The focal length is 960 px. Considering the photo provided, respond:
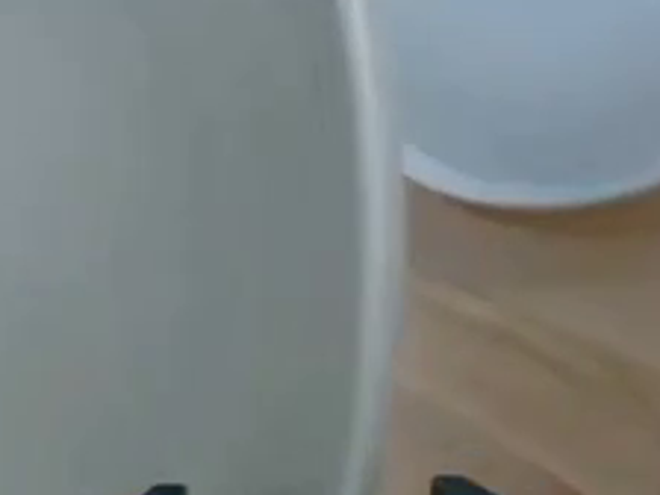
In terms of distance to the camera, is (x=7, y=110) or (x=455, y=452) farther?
(x=455, y=452)

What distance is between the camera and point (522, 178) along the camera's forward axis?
33.0 centimetres

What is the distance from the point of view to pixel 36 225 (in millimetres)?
162

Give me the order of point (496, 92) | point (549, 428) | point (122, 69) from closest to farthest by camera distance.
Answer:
1. point (122, 69)
2. point (549, 428)
3. point (496, 92)

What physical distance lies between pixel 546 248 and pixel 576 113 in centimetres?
4.6

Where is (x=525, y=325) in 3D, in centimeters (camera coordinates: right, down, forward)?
(6.3, 2.6, 32.0)

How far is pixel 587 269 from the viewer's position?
12.52 inches

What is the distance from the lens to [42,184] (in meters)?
0.163

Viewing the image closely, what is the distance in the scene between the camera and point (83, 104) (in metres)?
0.157

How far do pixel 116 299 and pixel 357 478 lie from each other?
0.218ft

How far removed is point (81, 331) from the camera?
0.155 meters

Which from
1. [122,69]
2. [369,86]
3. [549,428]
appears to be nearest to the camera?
[369,86]

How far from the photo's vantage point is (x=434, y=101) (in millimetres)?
352

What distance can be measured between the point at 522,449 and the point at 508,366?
0.089ft

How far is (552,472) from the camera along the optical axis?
0.303 metres

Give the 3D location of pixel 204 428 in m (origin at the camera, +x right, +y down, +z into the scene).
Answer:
(-0.018, 0.026, 0.133)

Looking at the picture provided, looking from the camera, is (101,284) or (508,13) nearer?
(101,284)

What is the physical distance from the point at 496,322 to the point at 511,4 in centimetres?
11.2

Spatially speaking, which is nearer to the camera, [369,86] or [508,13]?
[369,86]

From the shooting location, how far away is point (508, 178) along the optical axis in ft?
1.087

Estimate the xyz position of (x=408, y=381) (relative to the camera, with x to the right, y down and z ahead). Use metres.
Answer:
(0.026, 0.046, 0.330)

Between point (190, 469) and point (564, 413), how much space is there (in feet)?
0.651

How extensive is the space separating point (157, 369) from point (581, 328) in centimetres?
20.0
